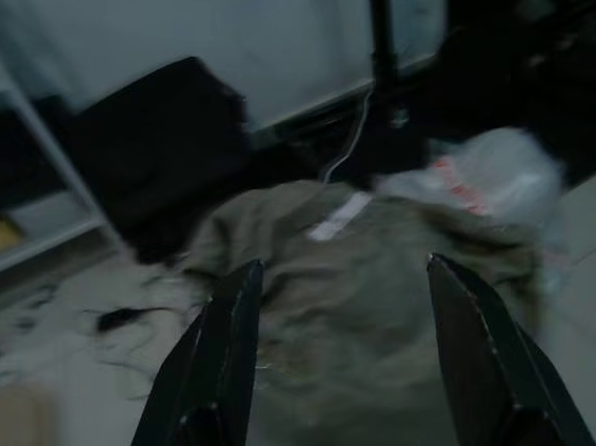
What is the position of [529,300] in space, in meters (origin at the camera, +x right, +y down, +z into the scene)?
(0.368, 0.123, 0.675)

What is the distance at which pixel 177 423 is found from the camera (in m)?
0.066

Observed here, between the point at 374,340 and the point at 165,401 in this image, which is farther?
the point at 374,340

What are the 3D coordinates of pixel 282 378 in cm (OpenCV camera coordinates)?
(-2.0, 20.4, 56.8)

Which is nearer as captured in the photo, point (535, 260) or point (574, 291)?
point (535, 260)

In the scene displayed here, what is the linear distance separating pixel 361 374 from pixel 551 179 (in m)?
0.655

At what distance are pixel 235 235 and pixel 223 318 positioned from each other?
1.803 ft

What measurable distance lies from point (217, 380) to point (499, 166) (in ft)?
3.262

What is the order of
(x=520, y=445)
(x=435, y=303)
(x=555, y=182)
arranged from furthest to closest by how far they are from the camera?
(x=555, y=182)
(x=435, y=303)
(x=520, y=445)

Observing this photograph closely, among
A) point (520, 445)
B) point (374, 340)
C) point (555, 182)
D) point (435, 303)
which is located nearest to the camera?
point (520, 445)

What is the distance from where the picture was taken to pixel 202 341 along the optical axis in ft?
0.259

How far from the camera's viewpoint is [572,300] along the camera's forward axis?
93.7 centimetres

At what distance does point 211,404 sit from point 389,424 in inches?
22.94

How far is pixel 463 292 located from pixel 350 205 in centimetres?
57.4

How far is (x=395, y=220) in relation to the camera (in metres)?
0.648

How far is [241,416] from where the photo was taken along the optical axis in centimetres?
8.2

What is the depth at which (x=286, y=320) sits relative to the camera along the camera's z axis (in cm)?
59.1

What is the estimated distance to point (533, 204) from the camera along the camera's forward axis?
0.911m

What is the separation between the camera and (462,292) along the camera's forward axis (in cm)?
9.0

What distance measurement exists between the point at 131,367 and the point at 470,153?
0.971m

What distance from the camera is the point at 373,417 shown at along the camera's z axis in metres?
0.572

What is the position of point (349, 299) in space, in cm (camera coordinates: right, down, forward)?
(6.8, 10.2, 57.6)

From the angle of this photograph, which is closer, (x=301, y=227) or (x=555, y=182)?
(x=301, y=227)
